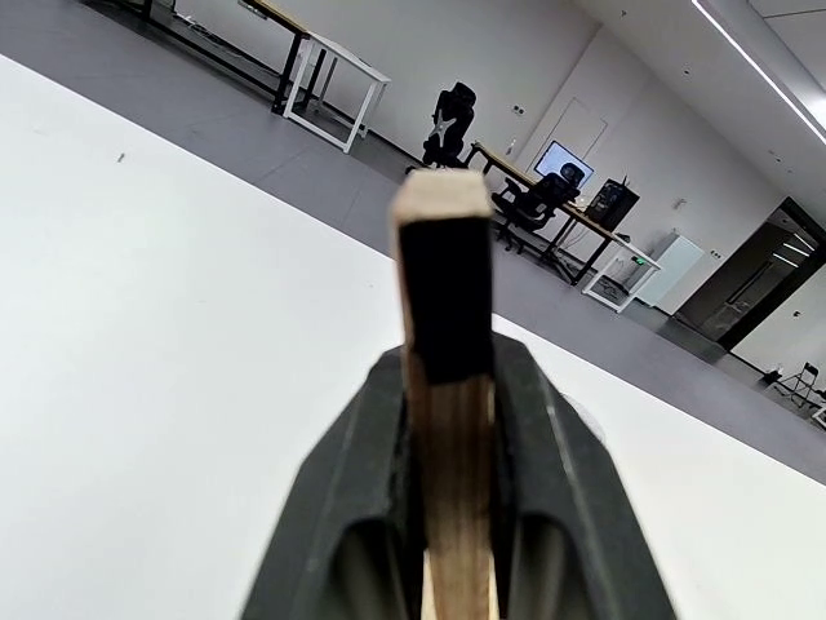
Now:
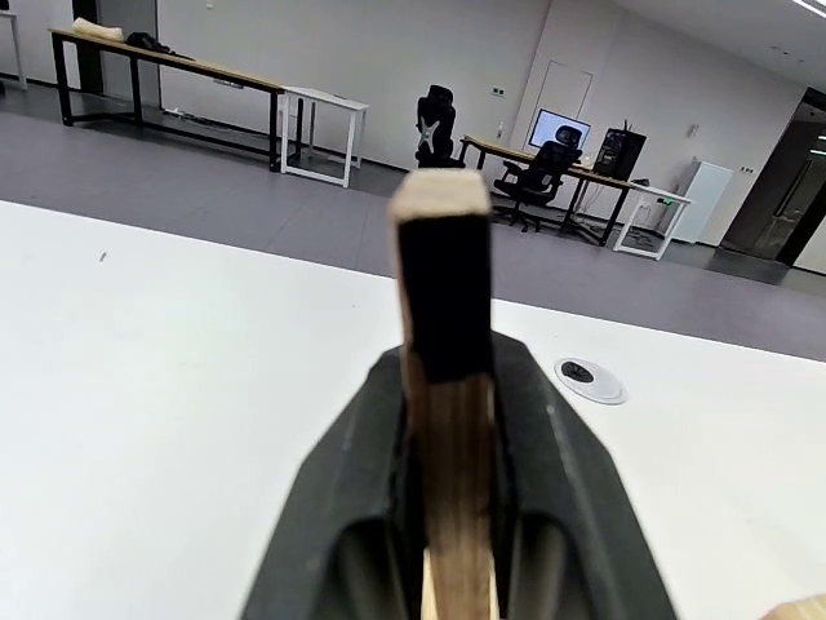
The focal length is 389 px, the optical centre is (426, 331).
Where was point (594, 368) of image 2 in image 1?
hidden
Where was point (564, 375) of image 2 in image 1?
hidden
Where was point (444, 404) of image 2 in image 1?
on the gripper
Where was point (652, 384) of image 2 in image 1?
[620, 438]
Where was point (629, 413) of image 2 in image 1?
hidden
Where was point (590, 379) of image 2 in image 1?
hidden
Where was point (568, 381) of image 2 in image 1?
hidden
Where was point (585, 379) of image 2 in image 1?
hidden
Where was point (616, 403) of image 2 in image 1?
hidden
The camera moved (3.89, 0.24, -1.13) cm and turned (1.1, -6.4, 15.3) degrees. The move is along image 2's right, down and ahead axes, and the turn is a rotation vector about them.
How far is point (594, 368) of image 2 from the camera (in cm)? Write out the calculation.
In image 1: hidden, so can't triangulate
Depth ≈ 35.3 cm
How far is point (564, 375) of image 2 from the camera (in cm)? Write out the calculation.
In image 1: hidden, so can't triangulate
Depth ≈ 32.9 cm
